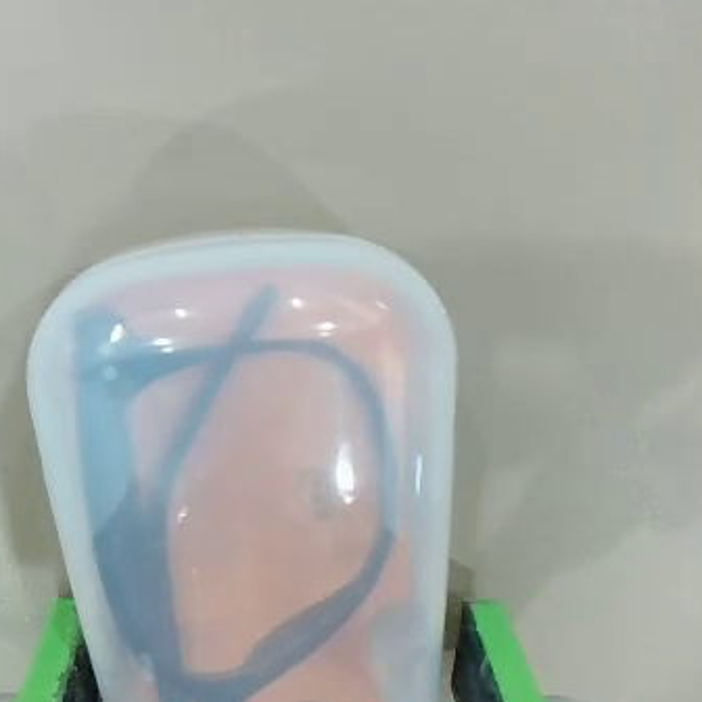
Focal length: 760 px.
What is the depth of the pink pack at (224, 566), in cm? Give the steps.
Physical size ≈ 6.3 cm
Edge pixels: (67, 566), (443, 566)
Size in pixels = 443 - 67 = 376 px
Depth = focal length × physical size / size in pixels = 760 × 6.3 / 376 = 12.7 cm
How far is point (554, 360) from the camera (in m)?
0.131
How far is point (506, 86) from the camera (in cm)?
11.1
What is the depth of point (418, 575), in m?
0.124
